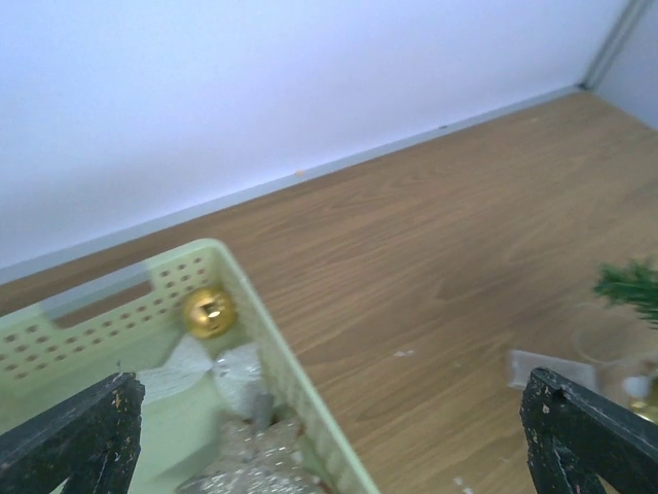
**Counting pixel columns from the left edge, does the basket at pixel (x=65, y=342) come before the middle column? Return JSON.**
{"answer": "yes"}

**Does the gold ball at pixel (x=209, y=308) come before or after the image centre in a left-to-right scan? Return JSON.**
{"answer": "before"}

